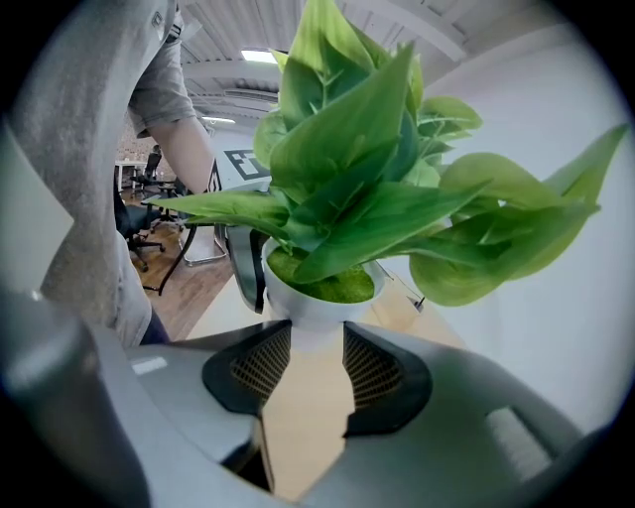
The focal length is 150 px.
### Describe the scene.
A gripper with two dark, textured finger pads is at a potted plant with large green leaves, above a light wooden surface. A person in grey stands on the left, and a white wall is on the right. Behind them is a room with office chairs, a wooden floor and a pale ceiling with lights.

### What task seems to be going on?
Grasping or placing a potted plant.

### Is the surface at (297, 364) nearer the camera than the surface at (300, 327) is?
No.

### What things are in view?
A leafy plant in a white pot, gripper fingers, a light wooden surface, a person, office chairs, a black-and-white square marker, a white wall and ceiling lights are in view.

